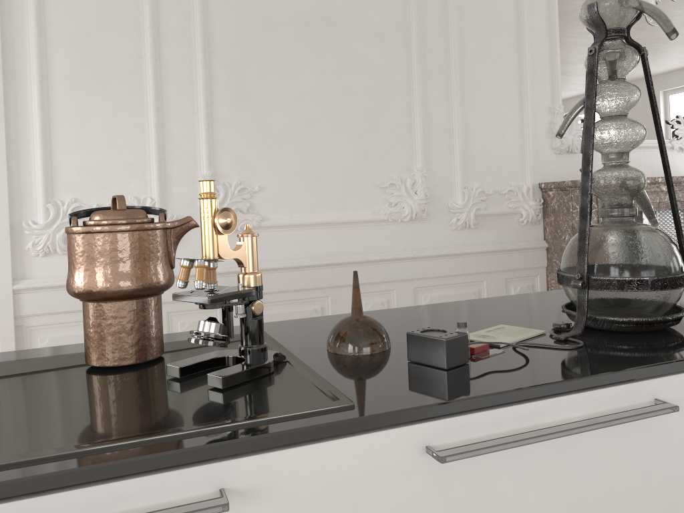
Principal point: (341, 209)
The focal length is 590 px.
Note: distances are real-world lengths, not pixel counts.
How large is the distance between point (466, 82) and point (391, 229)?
118 centimetres

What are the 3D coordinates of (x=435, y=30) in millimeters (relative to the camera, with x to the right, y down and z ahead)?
(646, -1232, 4066)

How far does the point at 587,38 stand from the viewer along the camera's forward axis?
178 inches

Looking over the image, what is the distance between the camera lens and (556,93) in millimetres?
4399

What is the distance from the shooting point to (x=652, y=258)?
1.00m

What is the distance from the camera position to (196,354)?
40.6 inches

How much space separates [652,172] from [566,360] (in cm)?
446

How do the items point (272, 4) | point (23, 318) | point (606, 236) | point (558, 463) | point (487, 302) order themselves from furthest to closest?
point (272, 4) → point (23, 318) → point (487, 302) → point (606, 236) → point (558, 463)

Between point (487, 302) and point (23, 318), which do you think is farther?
point (23, 318)

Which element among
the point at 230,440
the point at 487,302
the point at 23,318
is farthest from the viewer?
the point at 23,318

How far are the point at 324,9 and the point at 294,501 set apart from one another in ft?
11.5

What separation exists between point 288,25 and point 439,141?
1.27 metres

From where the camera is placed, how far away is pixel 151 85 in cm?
338

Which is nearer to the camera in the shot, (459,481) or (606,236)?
(459,481)

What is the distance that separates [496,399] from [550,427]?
0.08 metres

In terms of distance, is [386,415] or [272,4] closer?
[386,415]

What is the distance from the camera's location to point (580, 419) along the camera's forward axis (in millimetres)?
791

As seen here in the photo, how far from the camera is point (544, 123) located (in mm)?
4379

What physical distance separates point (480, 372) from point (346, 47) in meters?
3.26

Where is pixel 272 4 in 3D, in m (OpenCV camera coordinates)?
(-0.43, -1.27, 3.66)

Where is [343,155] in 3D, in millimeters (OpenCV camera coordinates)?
(6, -349, 3814)

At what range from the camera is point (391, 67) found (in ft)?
12.9

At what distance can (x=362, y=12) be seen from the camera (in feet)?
12.7
